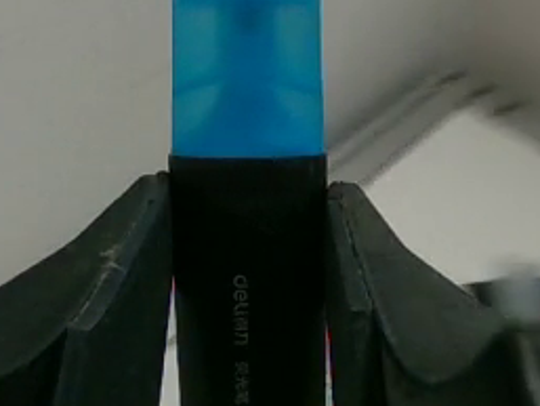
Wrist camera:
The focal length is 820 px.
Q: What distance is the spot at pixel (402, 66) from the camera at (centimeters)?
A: Estimated at 72.0 cm.
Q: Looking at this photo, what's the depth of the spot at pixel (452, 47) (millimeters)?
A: About 772 mm.
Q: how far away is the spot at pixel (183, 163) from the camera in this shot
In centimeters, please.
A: About 13.7 cm from the camera.
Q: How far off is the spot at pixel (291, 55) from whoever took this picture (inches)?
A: About 5.4 in.
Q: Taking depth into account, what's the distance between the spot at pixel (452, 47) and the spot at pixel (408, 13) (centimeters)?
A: It's about 11.0 cm.
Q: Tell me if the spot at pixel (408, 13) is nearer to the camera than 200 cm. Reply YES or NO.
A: YES
